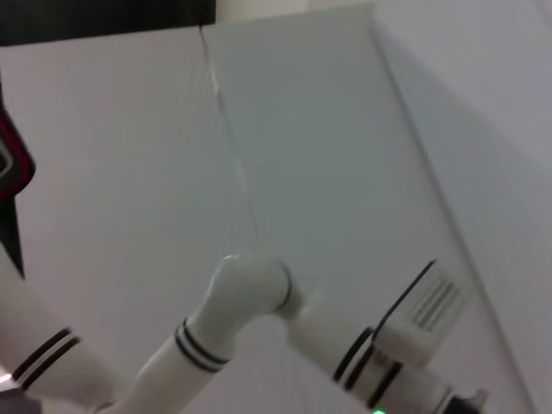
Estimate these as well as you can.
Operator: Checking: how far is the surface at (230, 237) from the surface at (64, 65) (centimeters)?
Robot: 46.7 centimeters
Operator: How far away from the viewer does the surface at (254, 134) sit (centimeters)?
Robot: 100.5 centimeters
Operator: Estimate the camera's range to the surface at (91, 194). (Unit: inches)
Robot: 35.9 inches
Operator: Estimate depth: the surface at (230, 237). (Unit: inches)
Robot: 36.1 inches
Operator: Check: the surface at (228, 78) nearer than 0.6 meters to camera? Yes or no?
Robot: No
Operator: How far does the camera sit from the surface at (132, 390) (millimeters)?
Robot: 509 millimeters
